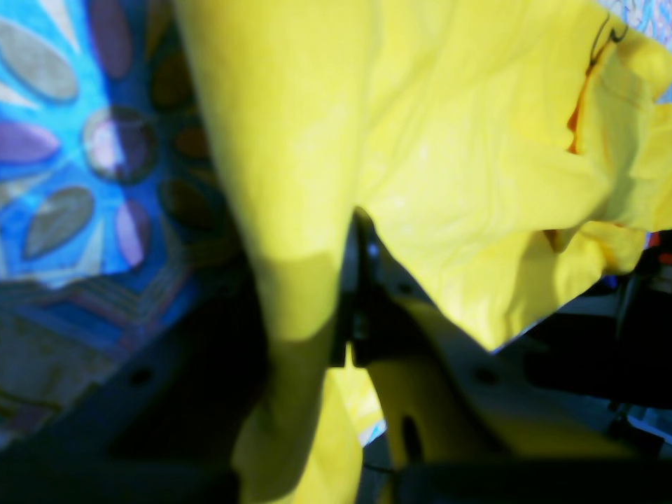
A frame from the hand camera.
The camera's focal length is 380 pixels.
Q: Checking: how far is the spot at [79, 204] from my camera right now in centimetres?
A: 8.7 cm
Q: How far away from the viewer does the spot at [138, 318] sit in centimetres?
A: 10.0 cm
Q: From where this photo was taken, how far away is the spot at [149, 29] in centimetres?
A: 8.9 cm
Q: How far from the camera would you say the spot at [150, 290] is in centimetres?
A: 10.1 cm
